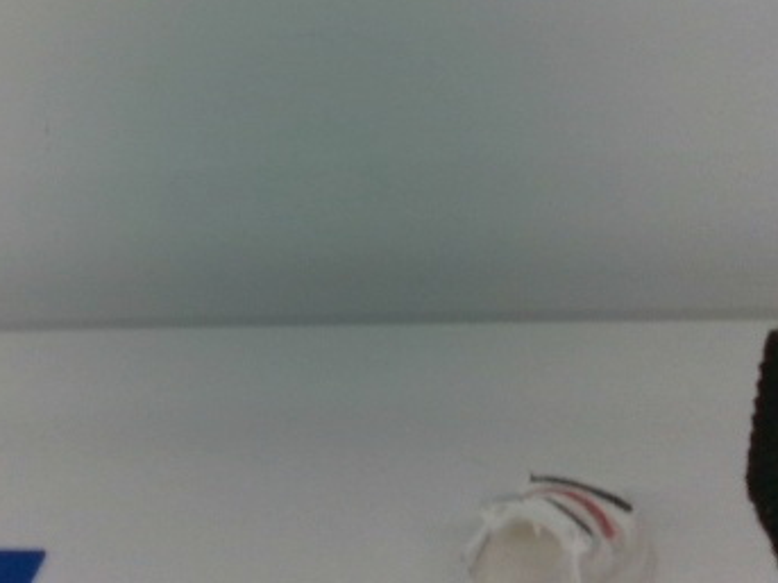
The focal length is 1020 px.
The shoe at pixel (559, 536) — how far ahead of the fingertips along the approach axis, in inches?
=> Counting only the direction the gripper points, the shoe at pixel (559, 536) is ahead of the jaw tips by 8.0 inches.
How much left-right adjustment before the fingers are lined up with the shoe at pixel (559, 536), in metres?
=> The left/right gap between the gripper fingers and the shoe at pixel (559, 536) measures 0.080 metres to the right.
